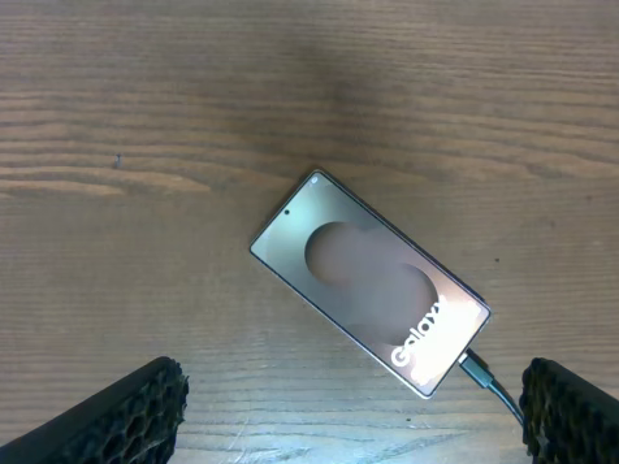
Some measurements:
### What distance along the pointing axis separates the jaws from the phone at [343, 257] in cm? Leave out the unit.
18.6

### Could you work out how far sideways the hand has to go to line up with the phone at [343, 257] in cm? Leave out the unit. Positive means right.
-0.9

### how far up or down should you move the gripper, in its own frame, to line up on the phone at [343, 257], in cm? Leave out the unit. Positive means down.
7.2

